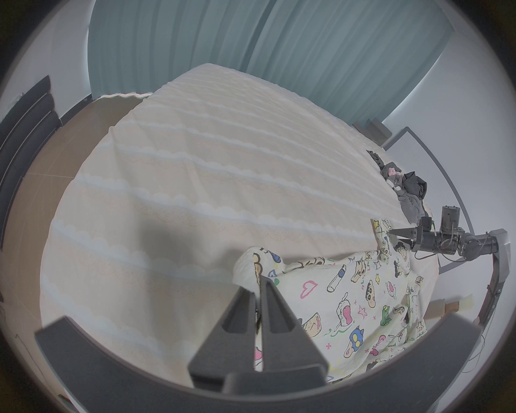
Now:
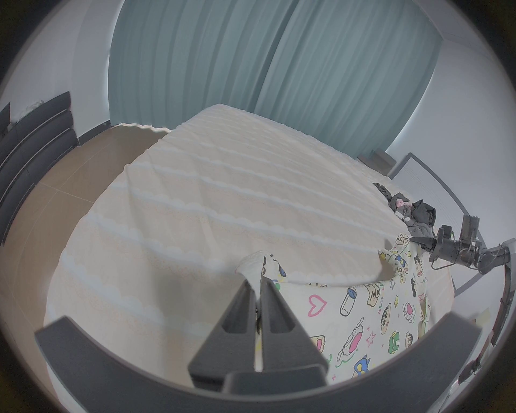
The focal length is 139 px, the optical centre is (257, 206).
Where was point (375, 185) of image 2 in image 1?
[368, 152]
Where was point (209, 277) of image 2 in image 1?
[196, 219]
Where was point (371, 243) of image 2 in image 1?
[360, 202]
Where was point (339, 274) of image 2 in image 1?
[328, 225]
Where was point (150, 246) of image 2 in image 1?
[136, 194]
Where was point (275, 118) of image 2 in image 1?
[268, 78]
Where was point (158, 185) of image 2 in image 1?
[144, 139]
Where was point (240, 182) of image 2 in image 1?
[228, 133]
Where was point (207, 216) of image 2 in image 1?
[194, 164]
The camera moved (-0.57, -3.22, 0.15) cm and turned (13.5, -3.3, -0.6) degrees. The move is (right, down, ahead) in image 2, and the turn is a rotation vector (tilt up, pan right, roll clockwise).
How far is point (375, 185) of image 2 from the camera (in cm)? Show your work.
Same point in image 1: (368, 152)
Lens distortion: too large to triangulate
Estimated depth ≈ 76.5 cm
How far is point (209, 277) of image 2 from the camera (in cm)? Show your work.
Same point in image 1: (196, 219)
Lens distortion: too large to triangulate
Estimated depth ≈ 14.9 cm
